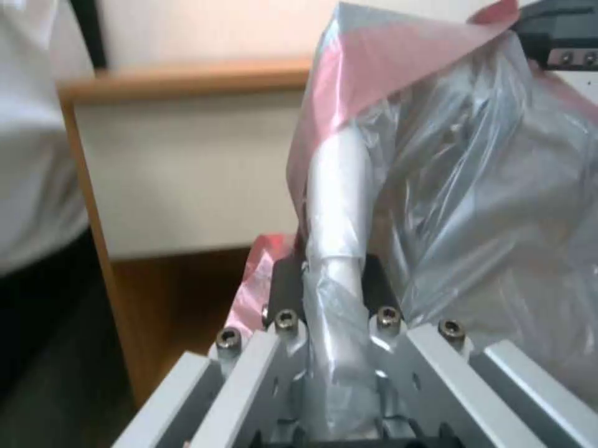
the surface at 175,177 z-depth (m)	0.375
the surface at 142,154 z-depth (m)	0.362
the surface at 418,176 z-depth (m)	0.153
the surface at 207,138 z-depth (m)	0.365
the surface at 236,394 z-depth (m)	0.071
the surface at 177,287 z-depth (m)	0.662
